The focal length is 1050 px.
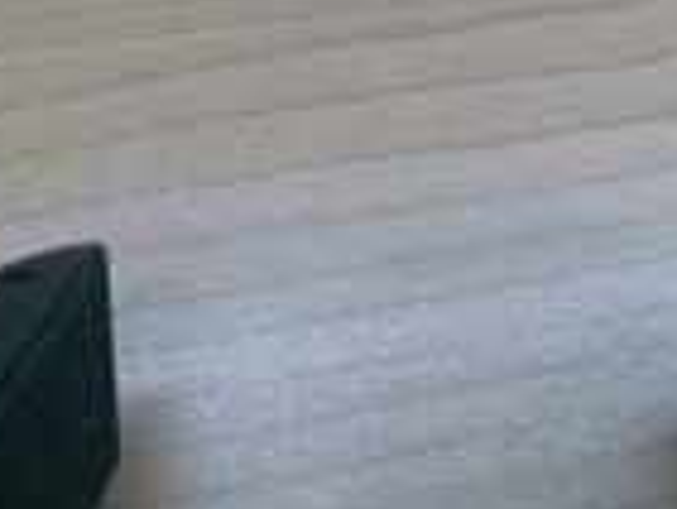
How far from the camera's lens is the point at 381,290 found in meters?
0.118

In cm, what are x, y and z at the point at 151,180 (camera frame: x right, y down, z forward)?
(-2.2, -0.9, 12.5)

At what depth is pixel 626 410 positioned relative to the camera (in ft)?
0.365

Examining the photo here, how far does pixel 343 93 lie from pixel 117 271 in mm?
36

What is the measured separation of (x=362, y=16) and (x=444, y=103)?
0.017 meters

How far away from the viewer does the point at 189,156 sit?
127 mm

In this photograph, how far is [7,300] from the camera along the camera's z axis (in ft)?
0.270

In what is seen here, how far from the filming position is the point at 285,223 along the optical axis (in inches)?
4.81

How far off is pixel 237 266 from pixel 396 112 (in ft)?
0.095

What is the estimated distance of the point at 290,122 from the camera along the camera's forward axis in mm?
130

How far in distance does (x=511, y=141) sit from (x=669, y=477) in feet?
0.145

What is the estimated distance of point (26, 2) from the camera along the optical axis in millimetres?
138

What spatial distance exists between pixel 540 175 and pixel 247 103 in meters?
0.037

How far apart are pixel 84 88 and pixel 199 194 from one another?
0.022 meters

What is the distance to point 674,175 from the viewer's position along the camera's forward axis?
4.96 inches

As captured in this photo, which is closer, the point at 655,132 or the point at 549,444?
the point at 549,444

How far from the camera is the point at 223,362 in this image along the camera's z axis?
113 millimetres

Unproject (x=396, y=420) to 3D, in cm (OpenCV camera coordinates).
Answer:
(0.6, 1.8, 11.0)

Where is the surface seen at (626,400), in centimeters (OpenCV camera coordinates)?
(3.1, 1.6, 11.2)
